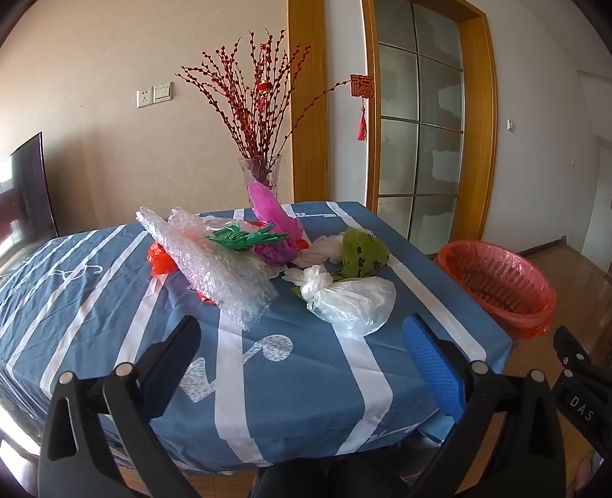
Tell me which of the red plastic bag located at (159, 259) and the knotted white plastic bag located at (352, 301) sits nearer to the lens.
That would be the knotted white plastic bag.
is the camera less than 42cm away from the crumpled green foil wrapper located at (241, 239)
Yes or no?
Yes.
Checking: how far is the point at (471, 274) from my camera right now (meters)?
I'd estimate 0.504m.
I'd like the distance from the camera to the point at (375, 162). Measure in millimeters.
Roughly 1073mm from the viewpoint.
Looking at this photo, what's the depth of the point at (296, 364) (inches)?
Approximately 8.8in.
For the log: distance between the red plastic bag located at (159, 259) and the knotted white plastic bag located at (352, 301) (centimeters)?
My estimate is 28.8cm.
